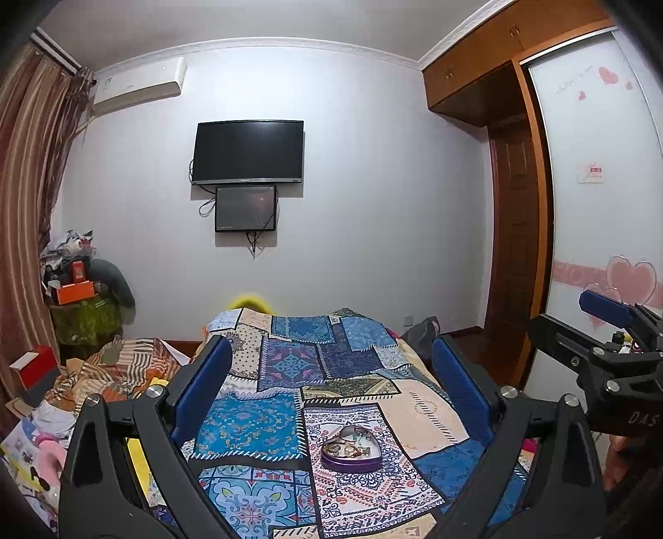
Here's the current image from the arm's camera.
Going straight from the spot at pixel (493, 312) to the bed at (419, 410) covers 199 cm.
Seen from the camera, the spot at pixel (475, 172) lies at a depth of 196 cm.
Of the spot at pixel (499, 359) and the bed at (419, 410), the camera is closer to the bed at (419, 410).
